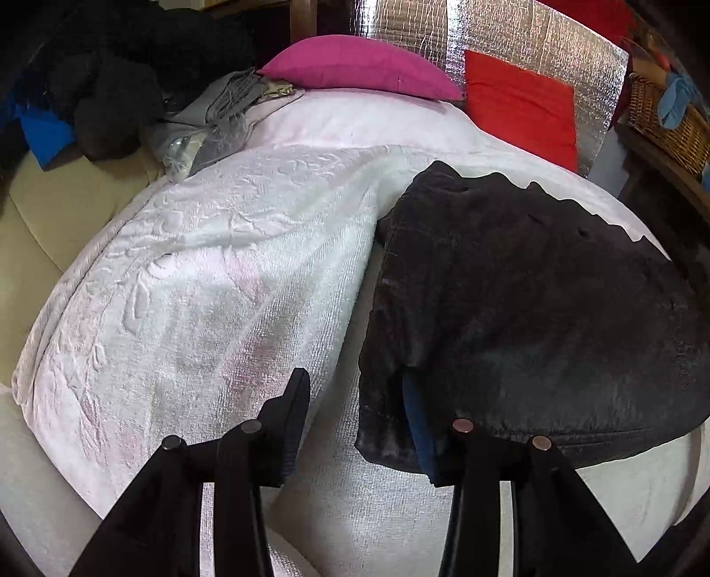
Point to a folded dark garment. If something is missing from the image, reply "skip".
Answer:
(532, 320)
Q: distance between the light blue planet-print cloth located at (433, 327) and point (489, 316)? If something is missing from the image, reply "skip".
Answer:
skip
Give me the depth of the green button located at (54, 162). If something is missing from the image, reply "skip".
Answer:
skip
